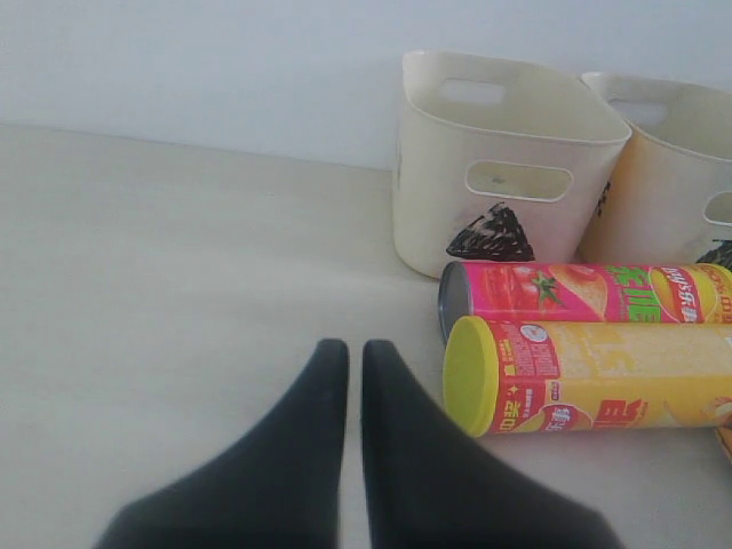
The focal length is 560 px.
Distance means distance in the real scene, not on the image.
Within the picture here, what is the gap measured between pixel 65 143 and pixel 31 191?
0.383ft

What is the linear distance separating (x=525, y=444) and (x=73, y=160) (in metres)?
0.51

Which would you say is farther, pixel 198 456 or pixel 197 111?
pixel 197 111

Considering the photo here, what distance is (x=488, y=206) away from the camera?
0.43 meters

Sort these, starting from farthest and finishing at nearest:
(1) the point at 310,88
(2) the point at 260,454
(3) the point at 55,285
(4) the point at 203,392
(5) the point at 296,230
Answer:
(1) the point at 310,88 > (5) the point at 296,230 > (3) the point at 55,285 > (4) the point at 203,392 > (2) the point at 260,454

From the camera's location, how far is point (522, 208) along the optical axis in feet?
1.41

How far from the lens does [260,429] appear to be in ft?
0.26

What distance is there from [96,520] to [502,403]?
0.690 feet

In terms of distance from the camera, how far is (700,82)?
62.0 centimetres

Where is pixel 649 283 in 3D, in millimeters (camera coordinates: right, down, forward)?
(200, 24, 398)

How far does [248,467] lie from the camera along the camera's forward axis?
68mm

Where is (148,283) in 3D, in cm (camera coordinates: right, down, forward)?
(-16.4, 2.6, 43.0)

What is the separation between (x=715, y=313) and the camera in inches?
15.12

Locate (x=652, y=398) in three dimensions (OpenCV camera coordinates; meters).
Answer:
(0.163, 0.084, 0.321)

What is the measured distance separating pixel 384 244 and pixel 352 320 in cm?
12.0

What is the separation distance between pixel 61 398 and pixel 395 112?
44.1 cm

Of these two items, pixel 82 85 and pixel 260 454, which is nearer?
pixel 260 454

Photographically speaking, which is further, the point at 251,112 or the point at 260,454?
the point at 251,112

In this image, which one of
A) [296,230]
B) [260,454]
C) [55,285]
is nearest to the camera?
[260,454]

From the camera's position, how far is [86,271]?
1.418 feet

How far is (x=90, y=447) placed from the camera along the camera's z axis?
0.30 metres

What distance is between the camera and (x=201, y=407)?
13.22 inches

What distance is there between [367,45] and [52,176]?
34.2 cm
